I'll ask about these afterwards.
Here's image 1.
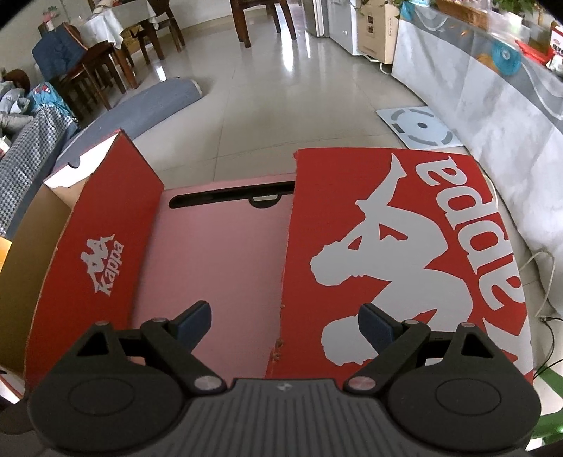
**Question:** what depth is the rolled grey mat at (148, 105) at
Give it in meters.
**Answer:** From where the picture was taken, the rolled grey mat at (148, 105) is about 0.98 m away.

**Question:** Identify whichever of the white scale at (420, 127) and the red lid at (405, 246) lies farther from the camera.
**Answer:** For the white scale at (420, 127) versus the red lid at (405, 246), the deeper object is the white scale.

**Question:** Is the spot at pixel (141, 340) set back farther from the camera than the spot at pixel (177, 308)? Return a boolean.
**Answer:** false

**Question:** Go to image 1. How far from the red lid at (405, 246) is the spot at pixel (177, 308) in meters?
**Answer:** The straight-line distance between the spot at pixel (177, 308) and the red lid at (405, 246) is 0.24 m.

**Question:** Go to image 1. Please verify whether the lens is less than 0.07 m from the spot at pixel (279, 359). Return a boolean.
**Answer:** false

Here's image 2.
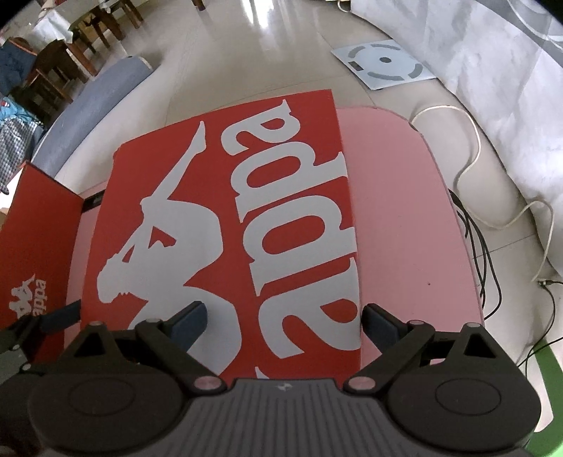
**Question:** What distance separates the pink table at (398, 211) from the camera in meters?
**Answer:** Seen from the camera, the pink table at (398, 211) lies at a depth of 0.19 m.

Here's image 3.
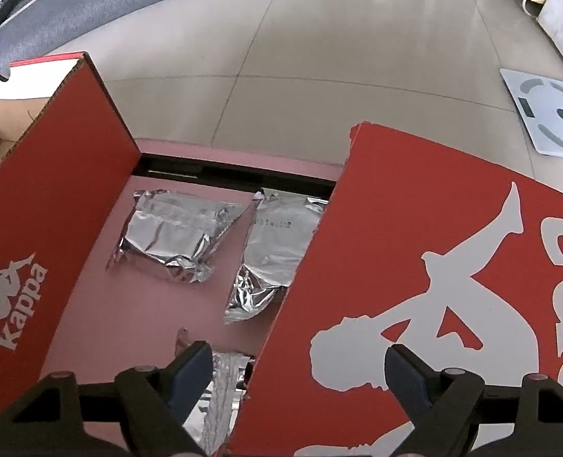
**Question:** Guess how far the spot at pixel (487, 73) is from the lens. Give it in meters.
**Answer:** The photo places the spot at pixel (487, 73) at a depth of 0.74 m.

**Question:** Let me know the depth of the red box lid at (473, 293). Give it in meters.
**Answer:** The z-distance from the camera to the red box lid at (473, 293) is 0.20 m.

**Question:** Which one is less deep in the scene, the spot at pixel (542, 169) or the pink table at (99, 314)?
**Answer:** Of the spot at pixel (542, 169) and the pink table at (99, 314), the lower depth value goes to the pink table at (99, 314).

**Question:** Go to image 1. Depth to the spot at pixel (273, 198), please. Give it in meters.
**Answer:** Relative to the camera, the spot at pixel (273, 198) sits at a depth of 0.33 m.

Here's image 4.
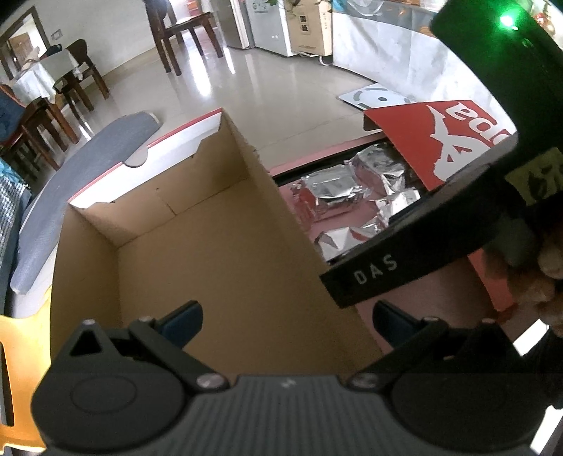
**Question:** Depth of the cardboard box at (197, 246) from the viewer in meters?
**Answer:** The range from the camera to the cardboard box at (197, 246) is 0.31 m.

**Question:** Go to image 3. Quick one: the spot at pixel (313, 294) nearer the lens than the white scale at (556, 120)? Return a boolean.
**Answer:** true

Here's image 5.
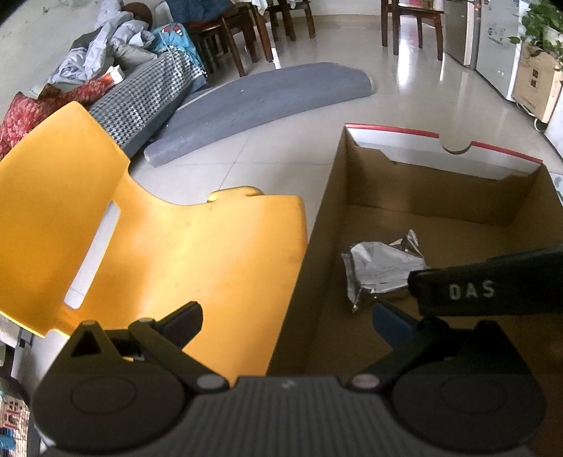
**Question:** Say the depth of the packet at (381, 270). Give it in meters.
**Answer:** The packet at (381, 270) appears at a camera distance of 0.24 m.

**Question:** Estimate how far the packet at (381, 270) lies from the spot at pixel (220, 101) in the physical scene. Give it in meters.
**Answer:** In the real scene, the spot at pixel (220, 101) and the packet at (381, 270) are separated by 1.14 m, point to point.

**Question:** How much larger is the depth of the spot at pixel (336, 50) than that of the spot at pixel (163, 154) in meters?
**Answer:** Depth-wise, the spot at pixel (336, 50) exceeds the spot at pixel (163, 154) by 0.67 m.

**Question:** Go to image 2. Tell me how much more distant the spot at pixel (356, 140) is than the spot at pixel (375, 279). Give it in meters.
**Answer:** The depth of the spot at pixel (356, 140) exceeds that of the spot at pixel (375, 279) by 0.04 m.

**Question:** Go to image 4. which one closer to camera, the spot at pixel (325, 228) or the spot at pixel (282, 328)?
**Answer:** When the spot at pixel (325, 228) and the spot at pixel (282, 328) are compared by distance to the camera, the closer is the spot at pixel (282, 328).

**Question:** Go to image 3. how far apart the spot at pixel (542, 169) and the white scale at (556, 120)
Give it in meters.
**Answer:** The estimated distance from the white scale at (556, 120) to the spot at pixel (542, 169) is 0.16 m.

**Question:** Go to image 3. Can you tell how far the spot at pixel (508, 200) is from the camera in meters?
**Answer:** By my estimate, the spot at pixel (508, 200) is 0.22 m from the camera.

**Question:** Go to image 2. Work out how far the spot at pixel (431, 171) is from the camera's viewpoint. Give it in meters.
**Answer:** Measured from the camera, the spot at pixel (431, 171) is 0.19 m away.

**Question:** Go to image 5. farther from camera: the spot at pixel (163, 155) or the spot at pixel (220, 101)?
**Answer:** Of the two, the spot at pixel (163, 155) and the spot at pixel (220, 101), the farther is the spot at pixel (220, 101).

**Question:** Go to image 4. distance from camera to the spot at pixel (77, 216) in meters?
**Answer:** In camera coordinates, the spot at pixel (77, 216) has a depth of 0.26 m.

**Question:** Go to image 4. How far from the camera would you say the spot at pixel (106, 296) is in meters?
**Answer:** The range from the camera to the spot at pixel (106, 296) is 0.26 m.

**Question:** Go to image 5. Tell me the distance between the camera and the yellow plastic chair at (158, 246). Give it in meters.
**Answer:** The z-distance from the camera to the yellow plastic chair at (158, 246) is 0.36 m.

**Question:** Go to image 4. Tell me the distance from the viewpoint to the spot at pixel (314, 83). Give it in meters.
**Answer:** The camera sees the spot at pixel (314, 83) at a depth of 1.06 m.

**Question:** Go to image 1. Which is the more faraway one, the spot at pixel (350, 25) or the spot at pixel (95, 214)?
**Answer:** In terms of distance to the camera, between the spot at pixel (350, 25) and the spot at pixel (95, 214) the larger belongs to the spot at pixel (350, 25).

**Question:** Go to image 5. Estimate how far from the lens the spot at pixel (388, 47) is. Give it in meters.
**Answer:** Along the camera's viewing axis, the spot at pixel (388, 47) is 1.56 m out.

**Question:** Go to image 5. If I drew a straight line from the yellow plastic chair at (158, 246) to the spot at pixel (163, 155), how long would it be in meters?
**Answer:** Measured in 3D, the distance from the yellow plastic chair at (158, 246) to the spot at pixel (163, 155) is 0.70 m.

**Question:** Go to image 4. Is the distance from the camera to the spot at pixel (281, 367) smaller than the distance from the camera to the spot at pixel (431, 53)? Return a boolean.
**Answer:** true

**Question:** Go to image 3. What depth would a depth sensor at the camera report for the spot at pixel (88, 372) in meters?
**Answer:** The spot at pixel (88, 372) appears at a camera distance of 0.23 m.

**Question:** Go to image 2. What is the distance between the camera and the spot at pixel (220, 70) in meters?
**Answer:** From the lens, the spot at pixel (220, 70) is about 0.78 m away.

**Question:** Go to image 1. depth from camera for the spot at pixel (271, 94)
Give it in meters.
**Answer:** The distance from the camera to the spot at pixel (271, 94) is 1.01 m.

